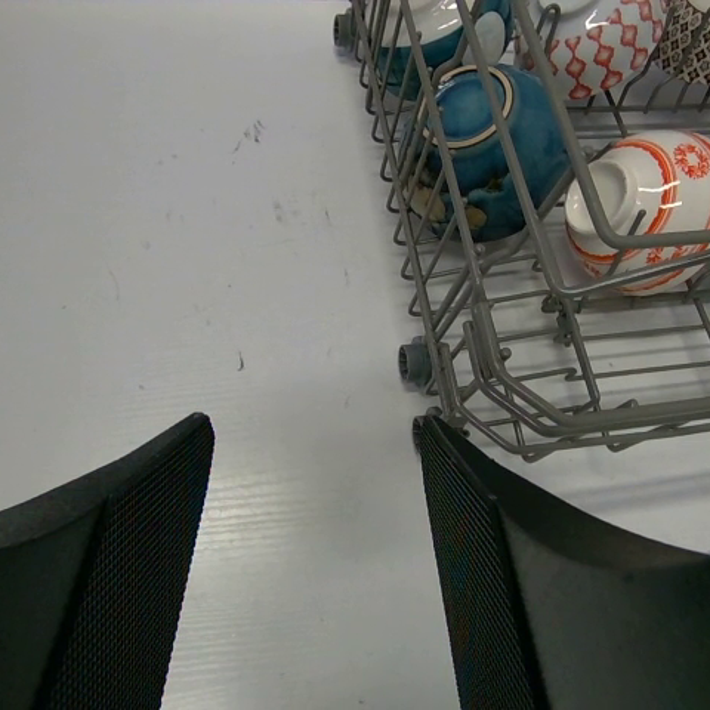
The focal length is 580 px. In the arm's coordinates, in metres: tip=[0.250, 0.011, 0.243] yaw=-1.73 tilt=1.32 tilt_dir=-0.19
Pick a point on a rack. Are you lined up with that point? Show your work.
Rack: at (540, 361)
Spot straight below the gripper: (289, 546)
Error right in the picture ≈ 0.179 m
Error up in the picture ≈ 0.133 m
Picture right, in the arm's axes = (cos(yaw), sin(yaw)) = (cos(-1.73), sin(-1.73)) = (-0.159, -0.987)
Picture up, in the arm's axes = (-sin(yaw), cos(yaw)) = (0.987, -0.159)
Move = error right × picture right + error up × picture up = 0.179 × (-0.159, -0.987) + 0.133 × (0.987, -0.159) = (0.103, -0.198) m
Goal = tip + move = (0.250, 0.011) + (0.103, -0.198) = (0.353, -0.187) m
Length of the move = √(0.103² + (-0.198)²) = 0.223 m
Lined up (within 0.02 m)? 0.223 ≥ 0.02, so no
